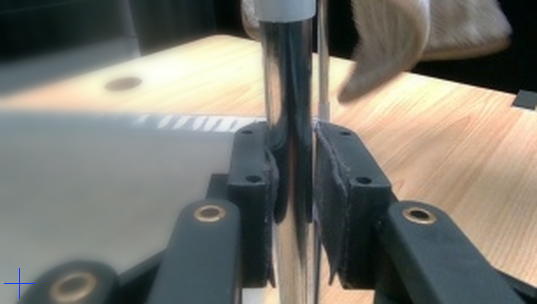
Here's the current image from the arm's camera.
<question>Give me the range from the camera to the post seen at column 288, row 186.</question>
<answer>About 3.8 inches.</answer>
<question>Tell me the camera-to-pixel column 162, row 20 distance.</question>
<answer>About 82.7 inches.</answer>
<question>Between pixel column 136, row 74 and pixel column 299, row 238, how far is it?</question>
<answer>About 19.4 inches.</answer>
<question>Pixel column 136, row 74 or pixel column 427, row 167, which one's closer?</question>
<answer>Pixel column 427, row 167.</answer>
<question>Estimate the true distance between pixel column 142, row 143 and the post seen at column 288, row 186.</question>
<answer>About 11.7 inches.</answer>
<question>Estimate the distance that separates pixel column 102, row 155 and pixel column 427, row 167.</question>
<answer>About 11.2 inches.</answer>
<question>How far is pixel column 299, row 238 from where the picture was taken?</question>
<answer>About 4.0 inches.</answer>
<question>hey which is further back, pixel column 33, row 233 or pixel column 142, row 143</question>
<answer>Pixel column 142, row 143.</answer>
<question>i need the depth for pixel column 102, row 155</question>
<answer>About 13.6 inches.</answer>
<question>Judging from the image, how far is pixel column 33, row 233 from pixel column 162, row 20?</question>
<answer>About 81.0 inches.</answer>
